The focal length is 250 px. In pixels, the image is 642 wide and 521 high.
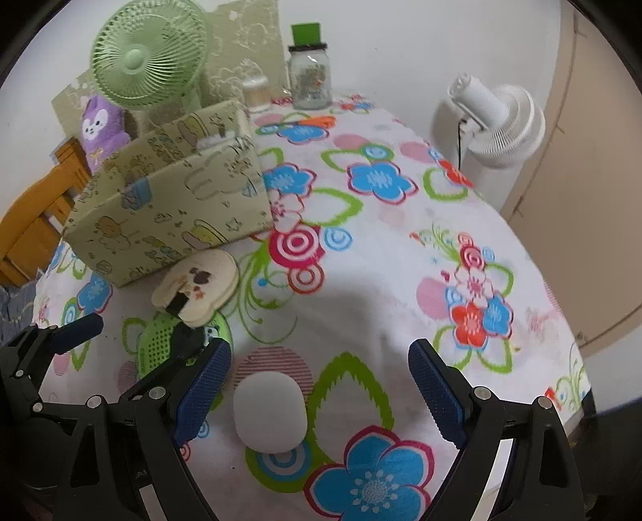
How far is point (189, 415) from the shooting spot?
0.066 metres

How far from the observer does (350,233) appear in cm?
22.3

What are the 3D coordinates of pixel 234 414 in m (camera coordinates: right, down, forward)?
(-0.054, 0.090, 0.133)

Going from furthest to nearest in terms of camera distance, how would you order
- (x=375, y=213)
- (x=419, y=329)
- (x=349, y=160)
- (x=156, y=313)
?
(x=349, y=160)
(x=375, y=213)
(x=156, y=313)
(x=419, y=329)

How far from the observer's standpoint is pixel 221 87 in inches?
16.17

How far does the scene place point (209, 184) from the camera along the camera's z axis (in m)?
0.164

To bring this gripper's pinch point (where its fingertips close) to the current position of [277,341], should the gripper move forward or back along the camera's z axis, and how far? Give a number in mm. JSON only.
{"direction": "forward", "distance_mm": 45}

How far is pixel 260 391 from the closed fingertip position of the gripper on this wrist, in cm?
5.5

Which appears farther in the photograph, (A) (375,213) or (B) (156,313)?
(A) (375,213)

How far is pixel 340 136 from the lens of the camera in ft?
1.080

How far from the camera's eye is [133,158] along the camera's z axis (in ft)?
0.730

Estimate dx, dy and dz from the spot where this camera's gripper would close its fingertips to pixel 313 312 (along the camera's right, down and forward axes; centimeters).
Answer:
(-0.6, -0.8, 5.5)

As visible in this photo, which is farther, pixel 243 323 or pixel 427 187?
pixel 427 187

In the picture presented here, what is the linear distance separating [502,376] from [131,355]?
0.316 metres

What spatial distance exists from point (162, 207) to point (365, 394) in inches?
7.97

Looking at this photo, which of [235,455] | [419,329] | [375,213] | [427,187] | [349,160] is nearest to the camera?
[235,455]

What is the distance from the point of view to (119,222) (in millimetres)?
147

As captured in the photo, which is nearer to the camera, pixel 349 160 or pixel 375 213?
pixel 375 213

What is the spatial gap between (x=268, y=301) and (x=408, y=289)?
112 mm

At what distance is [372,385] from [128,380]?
0.207 m

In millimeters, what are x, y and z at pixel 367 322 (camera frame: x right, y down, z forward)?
(35, 36, 177)

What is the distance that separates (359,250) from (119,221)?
0.679 ft

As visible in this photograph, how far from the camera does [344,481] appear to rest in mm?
117

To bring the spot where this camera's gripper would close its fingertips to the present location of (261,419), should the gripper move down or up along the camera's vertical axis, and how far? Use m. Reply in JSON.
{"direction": "down", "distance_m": 0.052}

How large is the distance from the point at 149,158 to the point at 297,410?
324 millimetres

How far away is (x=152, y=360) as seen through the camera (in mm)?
159

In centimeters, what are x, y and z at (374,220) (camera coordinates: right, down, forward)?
(5.3, -5.2, 22.9)
